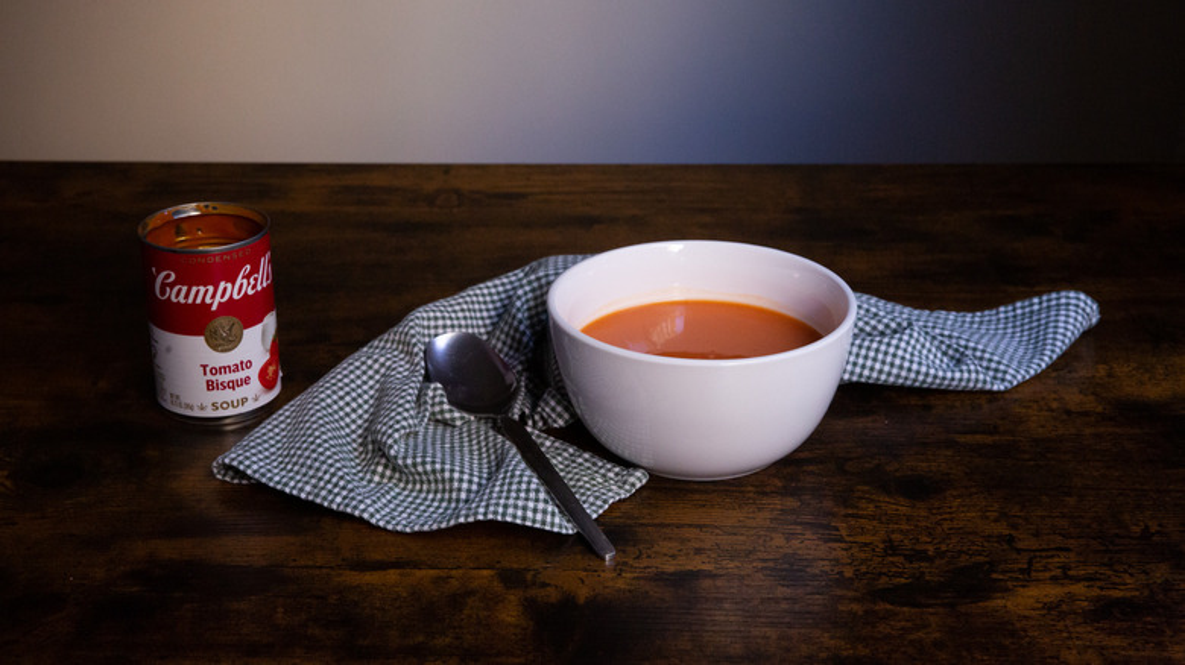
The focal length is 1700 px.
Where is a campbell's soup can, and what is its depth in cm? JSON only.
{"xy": [211, 312], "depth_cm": 81.0}
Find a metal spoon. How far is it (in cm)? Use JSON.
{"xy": [494, 397], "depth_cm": 85.9}
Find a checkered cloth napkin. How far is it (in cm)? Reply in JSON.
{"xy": [480, 475], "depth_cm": 79.5}
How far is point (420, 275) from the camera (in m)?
1.024
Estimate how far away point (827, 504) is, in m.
0.780
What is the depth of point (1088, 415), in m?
0.860
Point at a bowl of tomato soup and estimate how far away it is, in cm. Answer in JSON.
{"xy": [699, 352], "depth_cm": 80.6}
